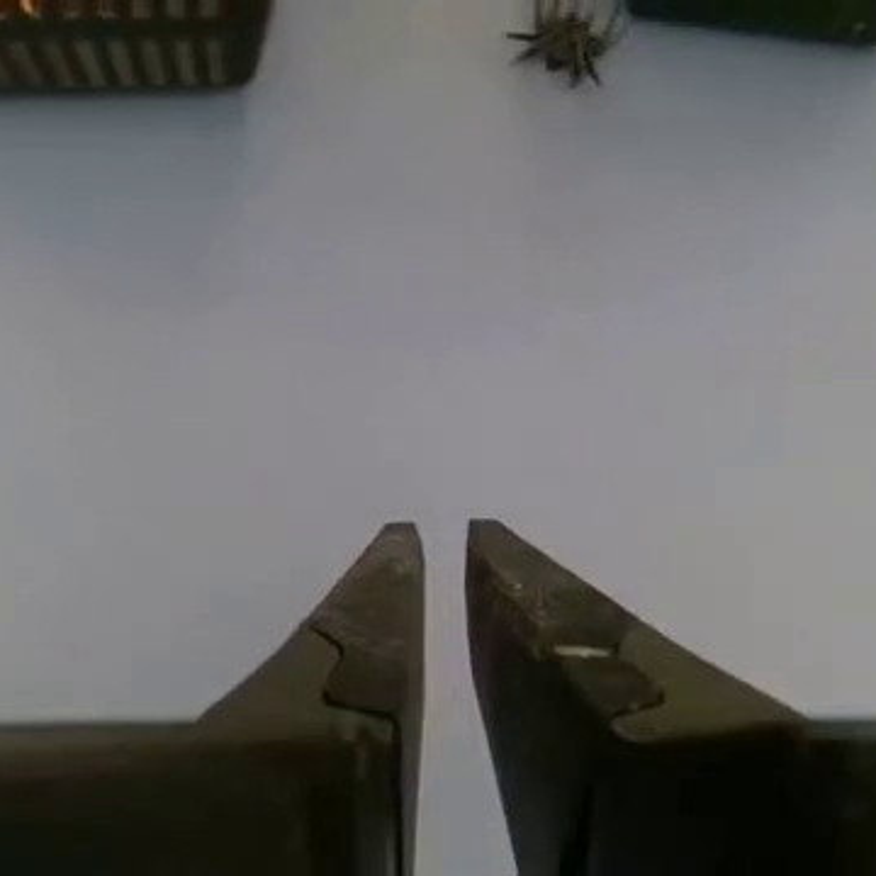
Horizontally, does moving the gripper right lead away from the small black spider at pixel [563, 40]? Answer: No.
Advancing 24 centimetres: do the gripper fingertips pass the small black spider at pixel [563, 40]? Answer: Yes.
